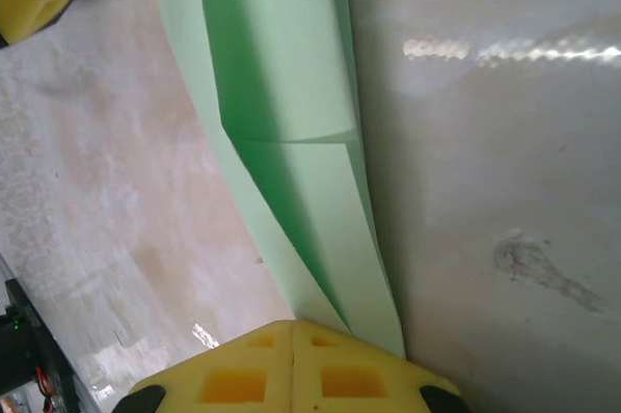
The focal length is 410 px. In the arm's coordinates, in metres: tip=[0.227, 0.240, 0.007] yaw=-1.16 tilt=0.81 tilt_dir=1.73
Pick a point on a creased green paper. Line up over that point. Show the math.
Creased green paper: pixel (254, 4)
Going straight down, the gripper lands at: (299, 339)
Error right in the image ≈ -0.008 m
Error up in the image ≈ 0.072 m
Image right, in the arm's axes = (cos(yaw), sin(yaw)) = (cos(-1.16), sin(-1.16)) = (0.399, -0.917)
Image up, in the arm's axes = (-sin(yaw), cos(yaw)) = (0.917, 0.399)
Move = error right * image right + error up * image up = -0.008 * (0.399, -0.917) + 0.072 * (0.917, 0.399) = (0.063, 0.036) m
Target = tip + move = (0.227, 0.240) + (0.063, 0.036) = (0.290, 0.276) m
Length of the move = sqrt(0.063^2 + 0.036^2) = 0.073 m
Already lined up (within 0.02 m)? 0.073 >= 0.02, so no
